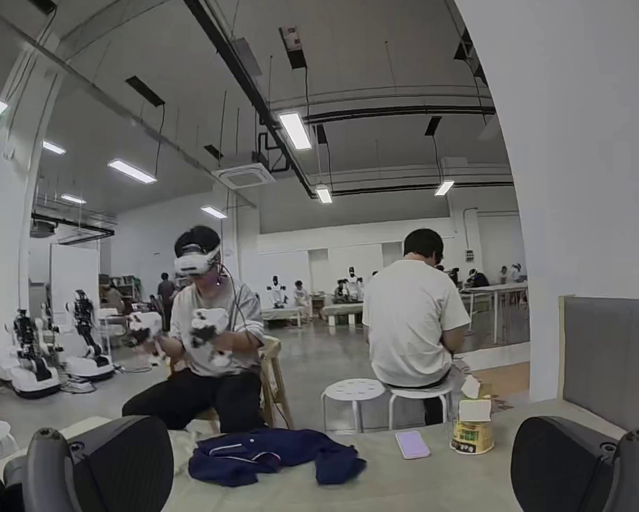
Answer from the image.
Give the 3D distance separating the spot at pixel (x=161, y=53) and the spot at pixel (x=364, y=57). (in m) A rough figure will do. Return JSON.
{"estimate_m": 3.9}
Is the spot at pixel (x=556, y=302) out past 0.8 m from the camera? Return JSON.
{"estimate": true}
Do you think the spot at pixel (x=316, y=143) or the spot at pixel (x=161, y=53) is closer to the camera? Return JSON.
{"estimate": "spot at pixel (x=161, y=53)"}
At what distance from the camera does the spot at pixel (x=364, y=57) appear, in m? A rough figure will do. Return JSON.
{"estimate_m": 5.1}
